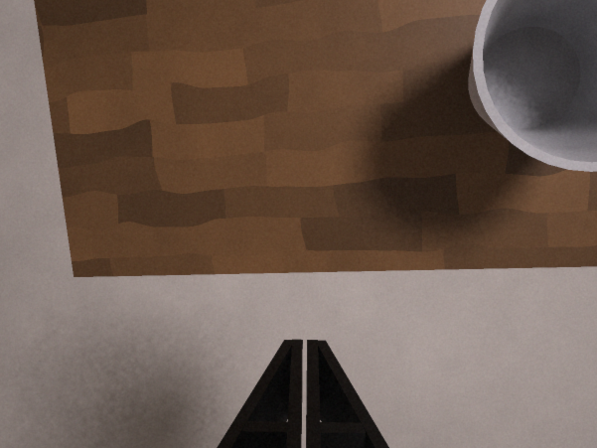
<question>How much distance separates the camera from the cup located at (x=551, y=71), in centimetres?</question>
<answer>About 23.6 centimetres from the camera.</answer>
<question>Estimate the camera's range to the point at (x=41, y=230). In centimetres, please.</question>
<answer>It's about 30.6 centimetres away.</answer>
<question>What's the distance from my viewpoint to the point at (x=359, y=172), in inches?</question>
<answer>10.4 inches from the camera.</answer>
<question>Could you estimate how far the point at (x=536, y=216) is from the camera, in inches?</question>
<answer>9.9 inches from the camera.</answer>
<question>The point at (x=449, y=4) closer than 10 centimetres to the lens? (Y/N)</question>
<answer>N.</answer>
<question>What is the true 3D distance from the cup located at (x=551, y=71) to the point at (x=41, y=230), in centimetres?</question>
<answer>approx 29.3 centimetres</answer>
